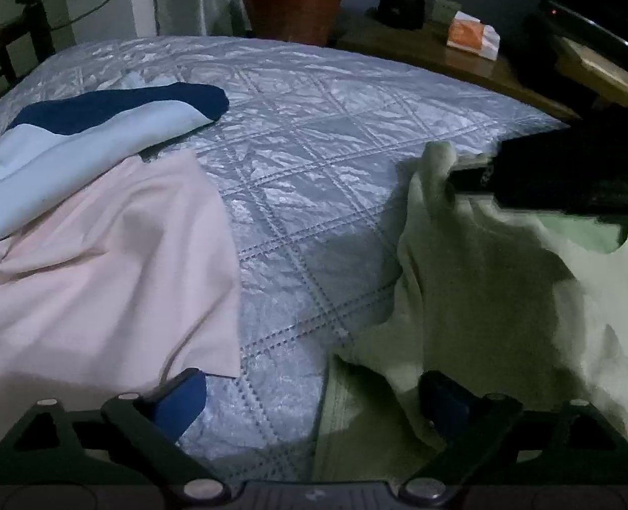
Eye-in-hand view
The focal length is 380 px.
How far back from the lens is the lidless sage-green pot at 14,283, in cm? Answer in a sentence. I'd need a view that shows the lidless sage-green pot, and this one doesn't.
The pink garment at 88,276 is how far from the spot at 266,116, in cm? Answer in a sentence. From the spot at 266,116 to the pink garment at 88,276 it is 18.1cm.
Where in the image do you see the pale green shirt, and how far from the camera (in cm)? 493,301, 16.9cm
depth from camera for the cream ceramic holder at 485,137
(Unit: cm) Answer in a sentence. I'd need a view that shows the cream ceramic holder, and this one doesn't.
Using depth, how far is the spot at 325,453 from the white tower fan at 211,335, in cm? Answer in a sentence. I can't tell, because I don't see any white tower fan.
